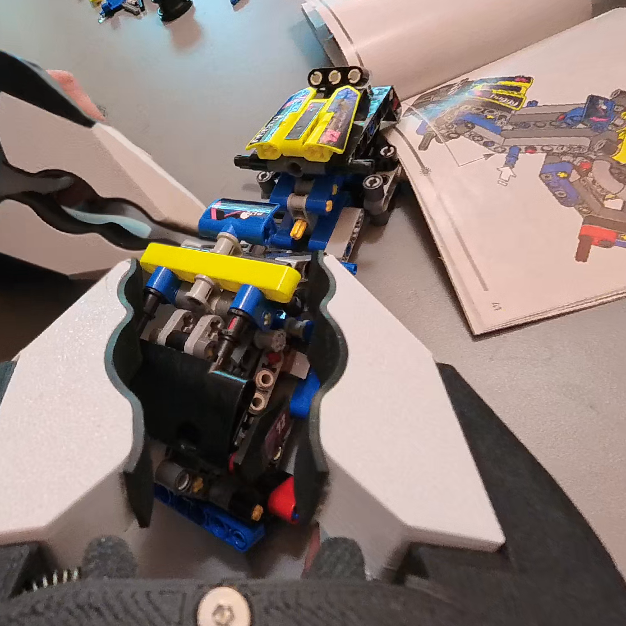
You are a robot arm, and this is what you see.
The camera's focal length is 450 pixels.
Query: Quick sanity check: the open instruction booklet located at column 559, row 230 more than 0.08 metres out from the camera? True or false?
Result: True
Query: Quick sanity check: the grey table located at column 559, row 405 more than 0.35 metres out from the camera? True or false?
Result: False
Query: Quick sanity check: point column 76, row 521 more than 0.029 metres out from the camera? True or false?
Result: True
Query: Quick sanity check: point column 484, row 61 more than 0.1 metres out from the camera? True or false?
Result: True
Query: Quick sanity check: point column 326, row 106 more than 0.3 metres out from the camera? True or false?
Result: False
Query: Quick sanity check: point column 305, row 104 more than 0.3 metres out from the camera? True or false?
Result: False
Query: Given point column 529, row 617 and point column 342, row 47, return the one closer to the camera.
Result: Point column 529, row 617
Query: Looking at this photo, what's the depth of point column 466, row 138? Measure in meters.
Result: About 0.202 metres
